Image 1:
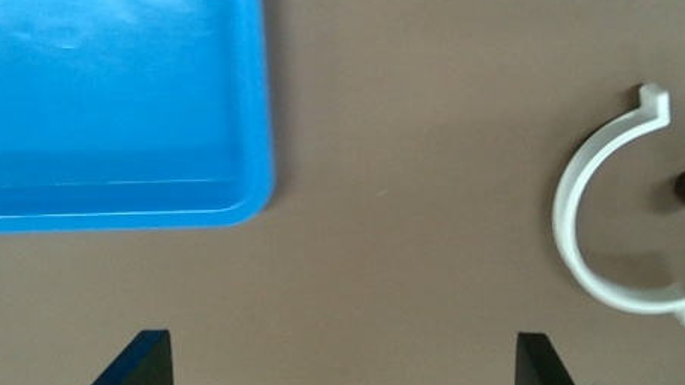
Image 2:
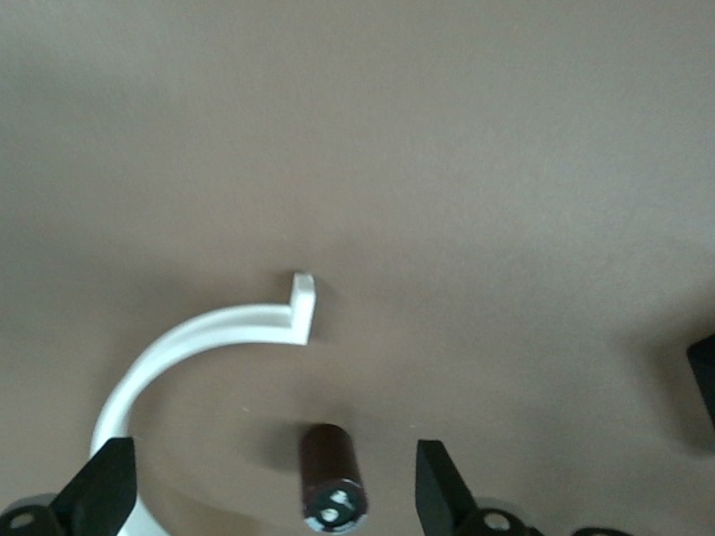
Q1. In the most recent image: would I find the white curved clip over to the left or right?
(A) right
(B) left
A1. (B)

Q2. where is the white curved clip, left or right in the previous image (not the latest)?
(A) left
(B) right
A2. (B)

